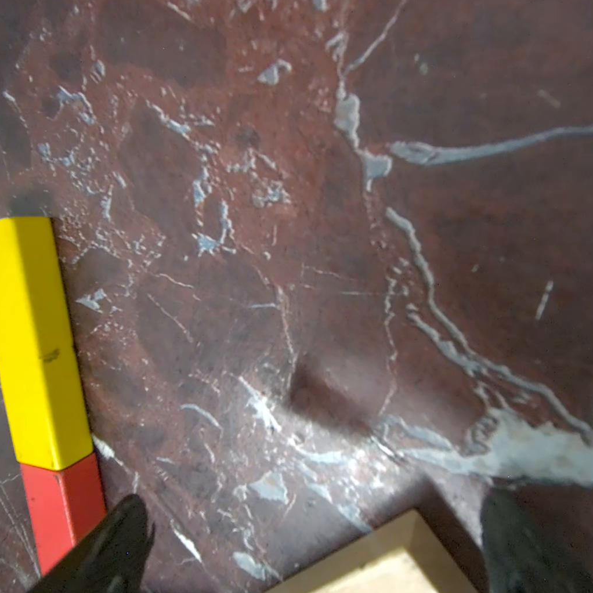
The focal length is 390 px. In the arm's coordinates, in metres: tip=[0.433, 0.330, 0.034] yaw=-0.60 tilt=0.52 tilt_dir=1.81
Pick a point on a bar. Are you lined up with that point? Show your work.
Bar: at (368, 588)
Going straight down, the gripper lands at: (342, 469)
Offset right in the picture ≈ 0.011 m
Offset up in the picture ≈ -0.020 m
Picture right, in the arm's axes = (cos(yaw), sin(yaw)) = (cos(-0.60), sin(-0.60)) = (0.825, -0.565)
Picture up, in the arm's axes = (-sin(yaw), cos(yaw)) = (0.565, 0.825)
Move = offset right · picture right + offset up · picture up = 0.011 · (0.825, -0.565) + (-0.020) · (0.565, 0.825) = (-0.002, -0.023) m
New position = tip + move = (0.433, 0.330) + (-0.002, -0.023) = (0.431, 0.307) m
Length of the move = √((-0.002)² + (-0.023)²) = 0.023 m
Lined up (within 0.02 m)? 0.023 ≥ 0.02, so no
